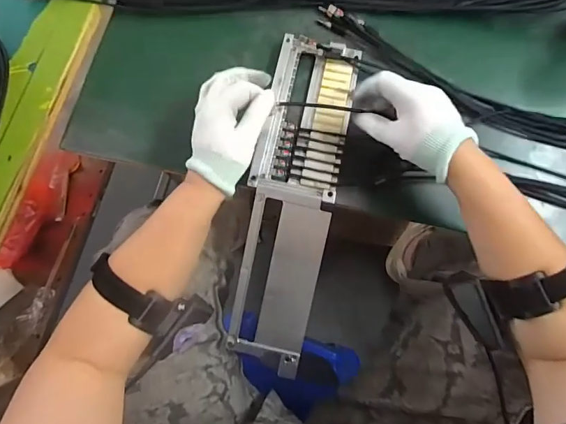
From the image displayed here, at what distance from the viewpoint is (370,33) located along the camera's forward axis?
490mm

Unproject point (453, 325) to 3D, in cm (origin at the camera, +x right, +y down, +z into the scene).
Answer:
(18.1, 11.9, 42.9)

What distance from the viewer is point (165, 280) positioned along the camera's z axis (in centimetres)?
38.8

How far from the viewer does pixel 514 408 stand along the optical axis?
0.422 meters

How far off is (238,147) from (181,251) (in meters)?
0.118

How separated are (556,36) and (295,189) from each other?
406 millimetres

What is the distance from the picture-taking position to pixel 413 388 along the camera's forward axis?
453 millimetres

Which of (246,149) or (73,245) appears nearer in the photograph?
(246,149)

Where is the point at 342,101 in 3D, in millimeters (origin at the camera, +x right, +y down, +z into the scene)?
(72, -134, 469)

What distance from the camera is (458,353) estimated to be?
418mm

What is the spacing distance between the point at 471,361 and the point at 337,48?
38.1 cm

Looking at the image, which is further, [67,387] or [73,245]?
[73,245]

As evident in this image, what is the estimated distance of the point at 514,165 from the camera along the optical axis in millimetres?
479

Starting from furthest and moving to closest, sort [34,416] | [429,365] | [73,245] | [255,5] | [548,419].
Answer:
[73,245] → [255,5] → [429,365] → [548,419] → [34,416]

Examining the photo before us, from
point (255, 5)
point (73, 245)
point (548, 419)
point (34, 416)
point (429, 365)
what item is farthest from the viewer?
point (73, 245)

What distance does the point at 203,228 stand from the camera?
40.6 cm

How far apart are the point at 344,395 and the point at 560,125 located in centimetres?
43.0

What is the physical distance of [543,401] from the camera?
36.8 centimetres

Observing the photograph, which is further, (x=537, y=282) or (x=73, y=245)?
(x=73, y=245)

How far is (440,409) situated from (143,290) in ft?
1.075

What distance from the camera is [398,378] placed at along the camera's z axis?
471mm

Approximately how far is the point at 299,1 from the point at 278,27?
0.045 m

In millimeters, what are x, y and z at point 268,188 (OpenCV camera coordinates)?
(-16, -28, 440)
